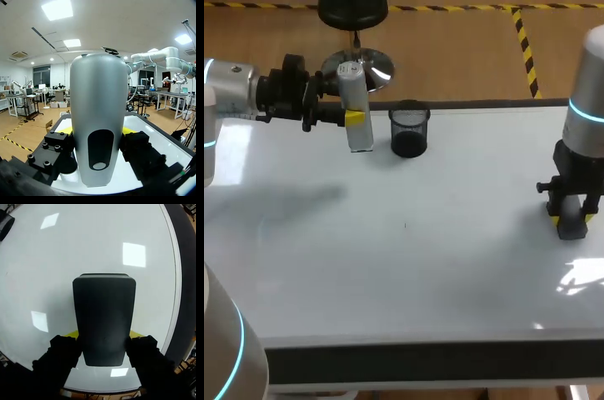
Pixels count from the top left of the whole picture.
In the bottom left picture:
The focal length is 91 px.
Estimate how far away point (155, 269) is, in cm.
11.1
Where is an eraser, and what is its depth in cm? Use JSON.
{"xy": [104, 322], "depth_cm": 7.7}
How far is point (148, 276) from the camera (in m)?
0.112
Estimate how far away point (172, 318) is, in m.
0.119
